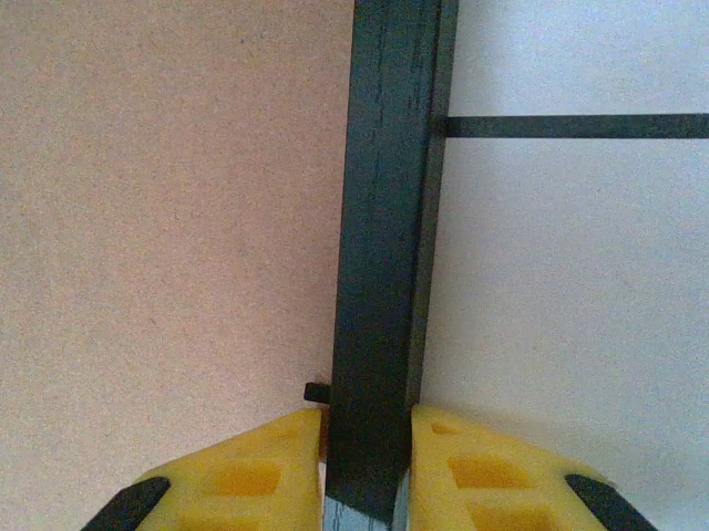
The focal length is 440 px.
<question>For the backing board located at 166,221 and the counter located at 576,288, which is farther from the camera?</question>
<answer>the backing board</answer>
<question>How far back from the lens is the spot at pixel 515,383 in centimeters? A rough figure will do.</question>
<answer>9 centimetres</answer>
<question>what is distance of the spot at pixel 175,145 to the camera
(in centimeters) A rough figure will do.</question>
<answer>11 centimetres</answer>
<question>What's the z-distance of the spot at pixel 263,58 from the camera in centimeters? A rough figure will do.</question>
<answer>10 centimetres</answer>
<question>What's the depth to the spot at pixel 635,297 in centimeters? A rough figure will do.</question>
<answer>8 centimetres</answer>
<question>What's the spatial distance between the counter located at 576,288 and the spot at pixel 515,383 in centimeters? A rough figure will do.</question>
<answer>2 centimetres</answer>
